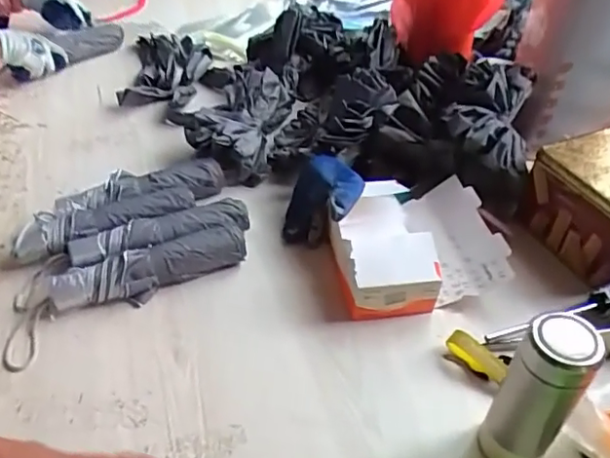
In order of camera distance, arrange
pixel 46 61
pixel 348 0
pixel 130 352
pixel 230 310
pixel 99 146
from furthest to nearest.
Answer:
pixel 348 0 > pixel 46 61 > pixel 99 146 > pixel 230 310 > pixel 130 352

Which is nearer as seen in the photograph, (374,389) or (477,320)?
(374,389)

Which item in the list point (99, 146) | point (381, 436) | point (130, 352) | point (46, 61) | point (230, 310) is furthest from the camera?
point (46, 61)

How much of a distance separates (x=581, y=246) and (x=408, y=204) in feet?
0.791

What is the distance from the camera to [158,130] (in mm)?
1059

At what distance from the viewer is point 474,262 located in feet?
2.536

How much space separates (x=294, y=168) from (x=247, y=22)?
593 millimetres

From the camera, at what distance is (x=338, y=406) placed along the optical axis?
0.648 m

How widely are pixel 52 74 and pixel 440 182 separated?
83.5 cm

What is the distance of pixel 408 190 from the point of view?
2.735ft

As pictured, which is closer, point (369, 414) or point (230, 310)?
point (369, 414)

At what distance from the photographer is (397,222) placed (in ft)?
2.630

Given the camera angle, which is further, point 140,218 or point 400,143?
point 400,143

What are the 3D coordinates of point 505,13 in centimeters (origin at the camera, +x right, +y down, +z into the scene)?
(43.4, -46.8, 126.1)

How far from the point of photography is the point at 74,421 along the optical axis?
62.2 centimetres

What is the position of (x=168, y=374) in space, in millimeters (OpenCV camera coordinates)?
(-157, 167, 669)

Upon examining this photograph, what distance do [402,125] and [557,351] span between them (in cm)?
54.3

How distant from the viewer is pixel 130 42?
4.458 ft

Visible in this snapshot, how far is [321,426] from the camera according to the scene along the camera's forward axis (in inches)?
24.85

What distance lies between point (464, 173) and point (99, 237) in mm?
544

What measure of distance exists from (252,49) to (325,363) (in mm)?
849

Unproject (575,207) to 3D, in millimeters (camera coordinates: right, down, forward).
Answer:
(365, -30, 786)

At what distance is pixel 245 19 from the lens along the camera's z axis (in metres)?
1.412
